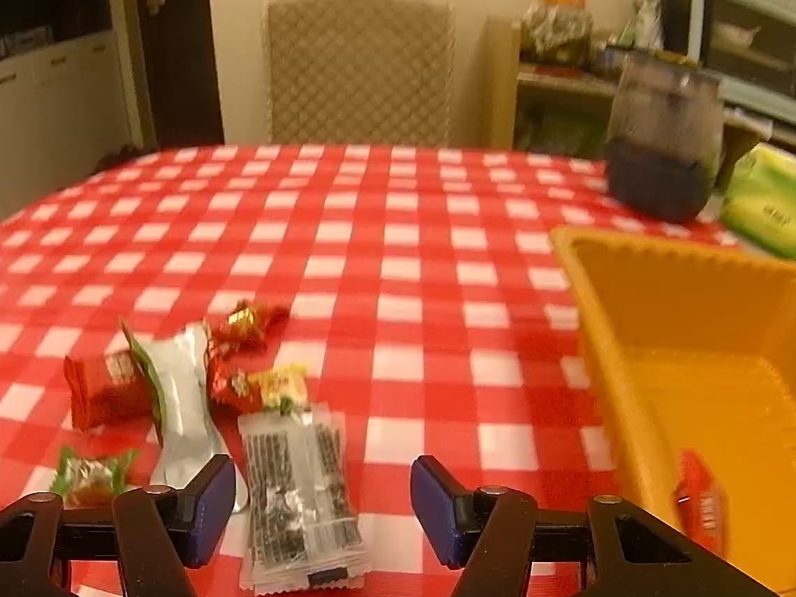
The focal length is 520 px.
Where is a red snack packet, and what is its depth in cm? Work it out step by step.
Pixel: (108, 389)
Opposite edges: (102, 356), (113, 423)
Size in pixels = sqrt((113 - 102)^2 + (423 - 356)^2) = 68 px
Physical size: about 3.5 cm
Depth = focal length * physical size / size in pixels = 520 * 3.5 / 68 = 26.8 cm
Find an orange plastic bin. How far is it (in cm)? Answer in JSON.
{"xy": [725, 354], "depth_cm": 27.0}
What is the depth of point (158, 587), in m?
0.06
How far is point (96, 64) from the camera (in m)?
2.44
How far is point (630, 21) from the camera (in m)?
0.95
